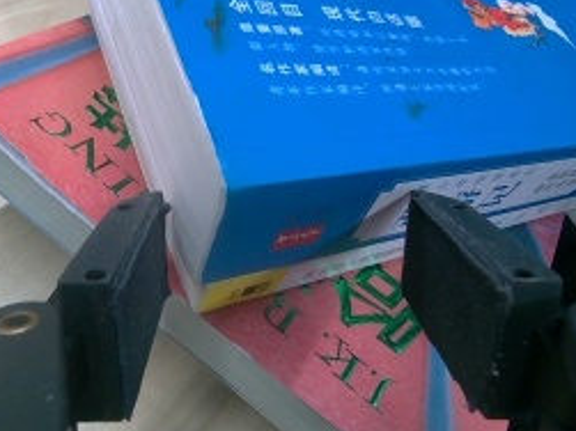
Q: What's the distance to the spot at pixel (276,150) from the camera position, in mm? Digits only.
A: 82
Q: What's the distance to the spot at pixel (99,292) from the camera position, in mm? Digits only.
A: 66
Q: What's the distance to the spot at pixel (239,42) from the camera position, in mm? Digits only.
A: 95
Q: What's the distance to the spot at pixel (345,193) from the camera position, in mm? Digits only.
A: 90
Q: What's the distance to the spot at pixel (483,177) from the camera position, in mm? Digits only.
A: 109
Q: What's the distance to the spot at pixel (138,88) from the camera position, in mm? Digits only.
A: 106
